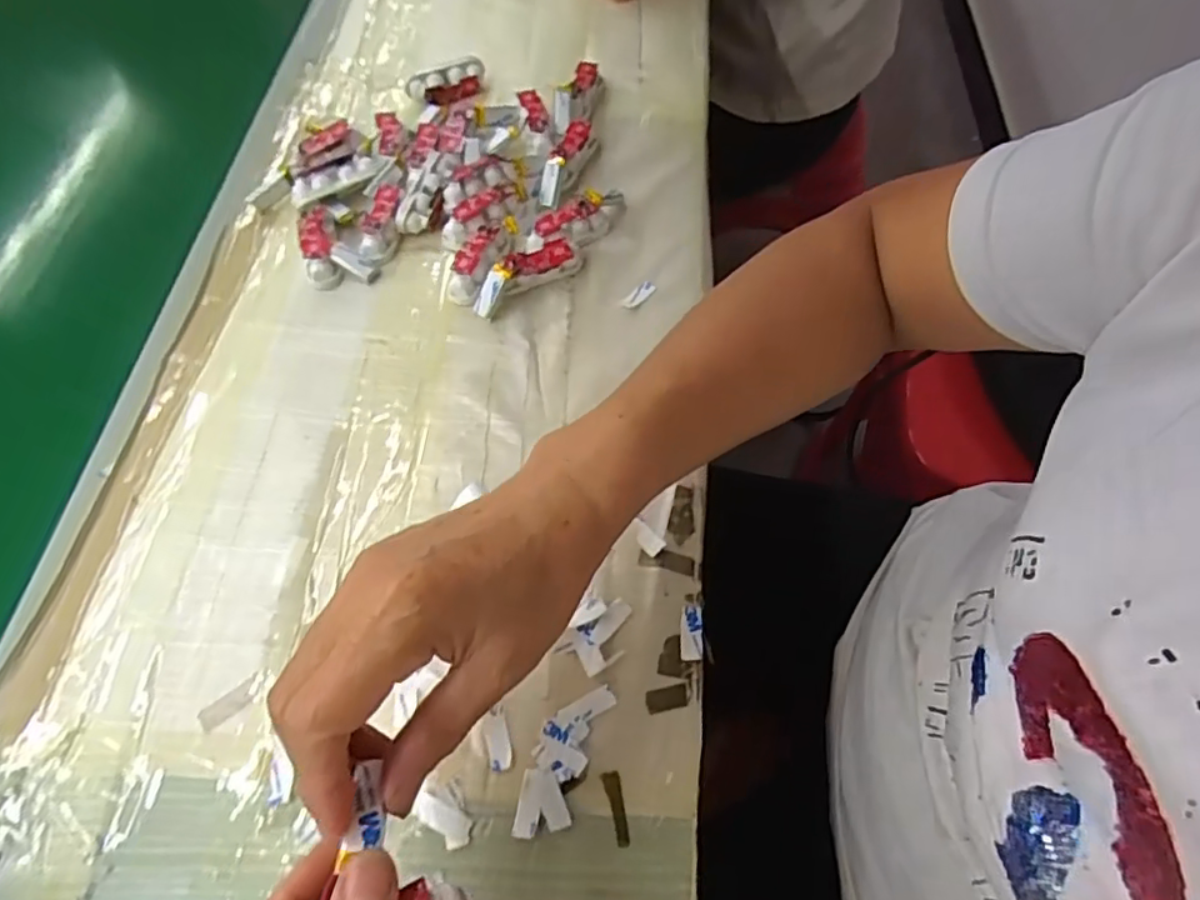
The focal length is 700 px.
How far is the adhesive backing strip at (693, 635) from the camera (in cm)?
34.6
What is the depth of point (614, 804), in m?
0.306
